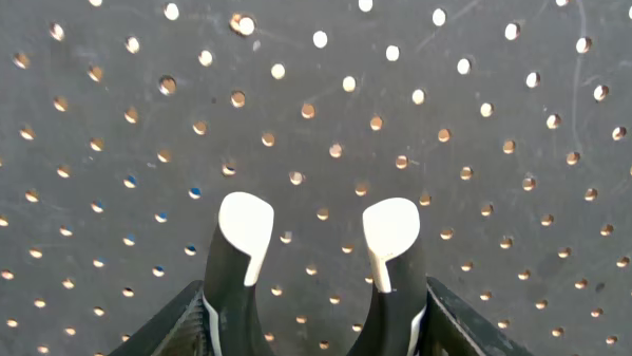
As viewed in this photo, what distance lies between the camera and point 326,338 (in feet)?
0.52

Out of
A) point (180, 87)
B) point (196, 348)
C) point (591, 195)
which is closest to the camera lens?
point (196, 348)

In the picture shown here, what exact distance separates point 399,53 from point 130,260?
0.14 meters

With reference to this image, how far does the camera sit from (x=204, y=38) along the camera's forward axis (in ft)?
0.39

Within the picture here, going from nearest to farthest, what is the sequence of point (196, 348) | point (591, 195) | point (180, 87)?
1. point (196, 348)
2. point (180, 87)
3. point (591, 195)

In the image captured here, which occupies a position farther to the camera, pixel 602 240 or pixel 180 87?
pixel 602 240

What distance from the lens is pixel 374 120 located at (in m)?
0.13

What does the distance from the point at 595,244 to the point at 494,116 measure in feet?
0.25

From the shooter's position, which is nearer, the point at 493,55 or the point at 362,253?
the point at 493,55

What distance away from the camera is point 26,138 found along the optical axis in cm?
12.6

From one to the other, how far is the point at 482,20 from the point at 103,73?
5.34 inches

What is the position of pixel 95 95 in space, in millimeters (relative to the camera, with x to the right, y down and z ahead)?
(-81, -30, 122)

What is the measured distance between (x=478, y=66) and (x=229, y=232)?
0.11m

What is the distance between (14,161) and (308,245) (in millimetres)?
121

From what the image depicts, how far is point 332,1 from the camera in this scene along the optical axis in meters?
0.12

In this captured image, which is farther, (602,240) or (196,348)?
(602,240)

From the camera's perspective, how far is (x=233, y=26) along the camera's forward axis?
0.12m

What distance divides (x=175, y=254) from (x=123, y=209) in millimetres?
28

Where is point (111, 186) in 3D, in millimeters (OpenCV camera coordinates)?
(-81, 3, 133)

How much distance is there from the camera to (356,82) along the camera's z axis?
0.12 metres

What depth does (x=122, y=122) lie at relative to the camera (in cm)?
12.5

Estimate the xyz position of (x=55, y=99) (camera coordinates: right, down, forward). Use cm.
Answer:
(-9.6, -2.9, 12.2)

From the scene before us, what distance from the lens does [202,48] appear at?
4.67 inches
